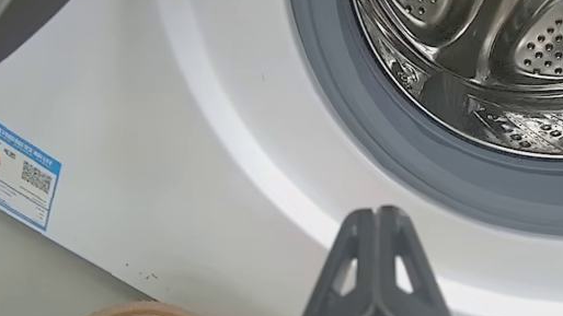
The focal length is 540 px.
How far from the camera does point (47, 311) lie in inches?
21.57

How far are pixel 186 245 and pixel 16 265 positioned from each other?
186 mm

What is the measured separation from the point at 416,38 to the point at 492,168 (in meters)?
0.388

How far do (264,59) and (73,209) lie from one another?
0.253 m

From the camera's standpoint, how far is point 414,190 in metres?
0.388

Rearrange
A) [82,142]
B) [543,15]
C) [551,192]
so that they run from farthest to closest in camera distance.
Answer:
[543,15]
[82,142]
[551,192]

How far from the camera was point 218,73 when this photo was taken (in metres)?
0.396

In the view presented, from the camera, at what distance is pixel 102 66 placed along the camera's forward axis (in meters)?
0.408

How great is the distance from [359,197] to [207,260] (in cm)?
16.0

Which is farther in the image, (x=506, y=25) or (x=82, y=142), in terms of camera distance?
(x=506, y=25)

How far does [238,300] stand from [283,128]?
0.636 feet

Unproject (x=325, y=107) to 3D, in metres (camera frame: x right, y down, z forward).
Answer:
(0.031, -0.035, 0.381)

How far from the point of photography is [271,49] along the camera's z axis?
37.1 cm

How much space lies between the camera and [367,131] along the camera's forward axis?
0.377 m

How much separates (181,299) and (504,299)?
1.014 ft

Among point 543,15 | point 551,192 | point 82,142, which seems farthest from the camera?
point 543,15

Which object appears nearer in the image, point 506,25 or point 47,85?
point 47,85

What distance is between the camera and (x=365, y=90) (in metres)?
0.362

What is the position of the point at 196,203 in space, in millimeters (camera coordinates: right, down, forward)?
(-67, 38, 455)

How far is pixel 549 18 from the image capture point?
657 mm

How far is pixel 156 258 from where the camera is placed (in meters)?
0.522

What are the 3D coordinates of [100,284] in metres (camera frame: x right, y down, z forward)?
(-0.180, 0.129, 0.580)
